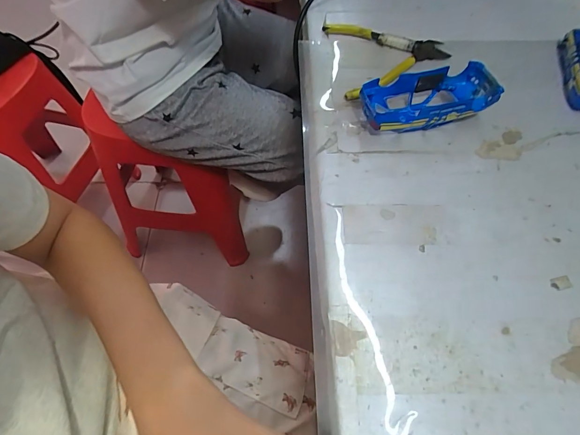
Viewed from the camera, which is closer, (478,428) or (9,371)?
(478,428)

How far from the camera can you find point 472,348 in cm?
25.3

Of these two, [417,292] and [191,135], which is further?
[191,135]

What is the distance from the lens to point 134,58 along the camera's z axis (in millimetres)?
545

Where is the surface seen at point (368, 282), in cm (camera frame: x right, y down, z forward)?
(6.1, 5.1, 27.8)

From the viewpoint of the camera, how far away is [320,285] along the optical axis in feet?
0.91

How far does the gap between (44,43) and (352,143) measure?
89.2 centimetres

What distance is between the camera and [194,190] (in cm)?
79.0

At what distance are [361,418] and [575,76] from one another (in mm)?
424

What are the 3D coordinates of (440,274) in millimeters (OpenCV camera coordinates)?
(121, 46, 284)

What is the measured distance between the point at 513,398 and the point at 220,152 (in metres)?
0.55

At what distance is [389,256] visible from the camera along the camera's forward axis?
0.956 feet

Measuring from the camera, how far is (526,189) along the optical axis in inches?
12.95

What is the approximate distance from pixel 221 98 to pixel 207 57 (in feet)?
0.31

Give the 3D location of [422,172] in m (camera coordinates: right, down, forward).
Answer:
(0.127, -0.043, 0.338)

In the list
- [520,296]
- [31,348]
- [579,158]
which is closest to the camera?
[520,296]

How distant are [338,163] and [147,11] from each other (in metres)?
0.39

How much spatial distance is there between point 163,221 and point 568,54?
2.811 ft

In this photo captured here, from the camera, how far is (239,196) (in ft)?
3.86

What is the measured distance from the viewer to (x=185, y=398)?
0.19m

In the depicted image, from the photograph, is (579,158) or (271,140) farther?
(271,140)

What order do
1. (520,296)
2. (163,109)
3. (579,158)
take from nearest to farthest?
(520,296) < (579,158) < (163,109)

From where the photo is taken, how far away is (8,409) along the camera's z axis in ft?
0.94
